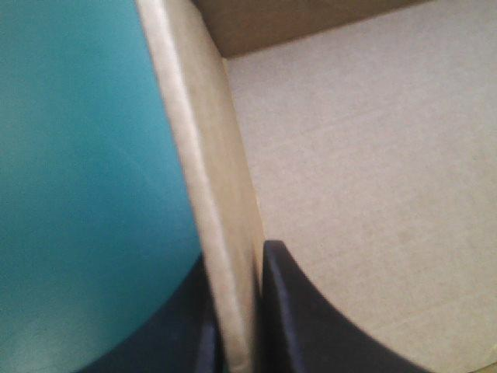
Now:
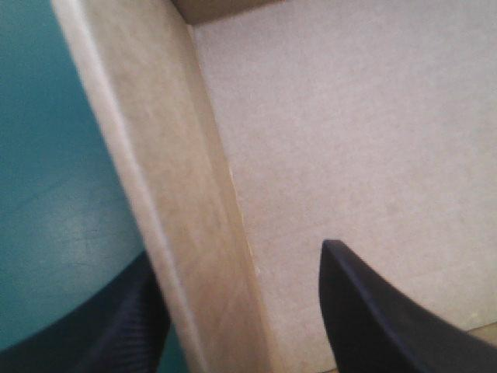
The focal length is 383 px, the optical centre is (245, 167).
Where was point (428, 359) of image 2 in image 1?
on the gripper
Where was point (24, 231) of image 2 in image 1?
[78, 300]
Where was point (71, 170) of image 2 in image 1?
[117, 259]
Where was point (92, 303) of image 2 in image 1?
on the gripper
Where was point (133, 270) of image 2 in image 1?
on the gripper
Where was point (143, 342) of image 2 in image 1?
on the gripper
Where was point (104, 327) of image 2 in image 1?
on the gripper
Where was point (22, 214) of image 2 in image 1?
[79, 288]
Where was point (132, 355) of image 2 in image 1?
on the gripper
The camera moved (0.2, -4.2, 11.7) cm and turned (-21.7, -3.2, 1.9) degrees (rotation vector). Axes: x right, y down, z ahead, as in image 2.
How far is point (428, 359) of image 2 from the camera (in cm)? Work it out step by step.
Same point in image 1: it moves with the camera, so can't triangulate
Estimated depth ≈ 6.1 cm
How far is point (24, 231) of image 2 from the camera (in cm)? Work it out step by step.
Same point in image 1: (78, 300)
Lens distortion: small
Corrected for the turn = (78, 300) rotated by (21.7, 3.2, -1.9) degrees = (113, 153)
Disparity in x = 113 - 24 = 89 px
Pixels from centre = 113 - 245 = -132 px
Depth = (focal length × move right - pixels from centre × move ahead) / disparity = (383 × 0.2 - (-132) × 11.7) / 89 = (76.6 - (-1544.4)) / 89 = 1621 / 89 = 18.2 cm
